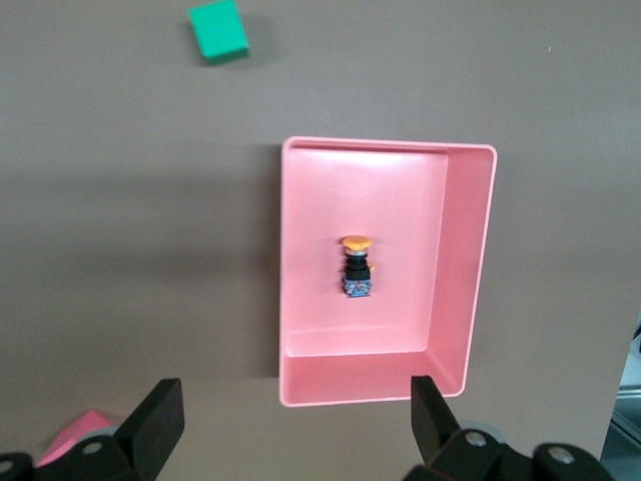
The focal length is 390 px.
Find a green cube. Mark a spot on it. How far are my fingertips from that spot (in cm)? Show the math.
Where the fingertips would meet: at (297, 383), depth ~ 16.4 cm
Green cube: at (216, 24), depth ~ 40.9 cm
Forward = object depth - fingertip depth = 40.9 - 16.4 = 24.5 cm
Right of the fingertips ~ -10.2 cm
Down from the fingertips ~ -29.1 cm
Distance = sqrt(forward**2 + right**2 + down**2) = sqrt(24.5**2 + (-10.2)**2 + (-29.1)**2) = 39.4 cm
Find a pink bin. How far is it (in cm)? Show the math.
Position in the image: (415, 195)
Edge pixels: (281, 271), (479, 276)
Apparent size = sqrt((479 - 281)**2 + (276 - 271)**2) = 198 px
Physical size ~ 25.6 cm
Distance = focal length * physical size / apparent size = 390 * 25.6 / 198 = 50.4 cm
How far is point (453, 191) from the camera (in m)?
0.52
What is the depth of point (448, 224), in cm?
53.6
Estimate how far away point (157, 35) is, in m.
0.44
